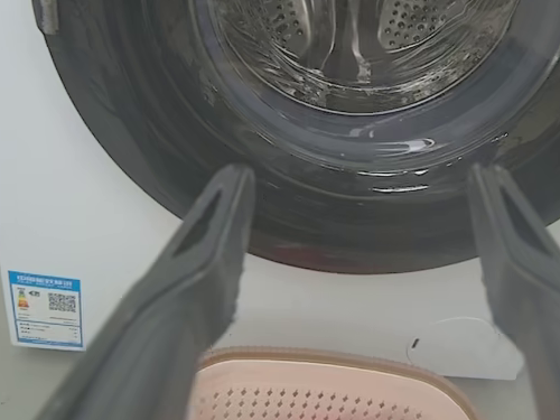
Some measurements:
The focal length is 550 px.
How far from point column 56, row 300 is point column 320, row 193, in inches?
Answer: about 12.2 in
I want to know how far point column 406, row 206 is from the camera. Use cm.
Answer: about 48.1 cm
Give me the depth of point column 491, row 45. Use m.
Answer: about 0.463 m
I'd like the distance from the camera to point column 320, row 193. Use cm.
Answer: about 48.9 cm
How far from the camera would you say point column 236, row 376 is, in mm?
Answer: about 556 mm
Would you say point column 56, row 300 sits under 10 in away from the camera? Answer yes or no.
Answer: no
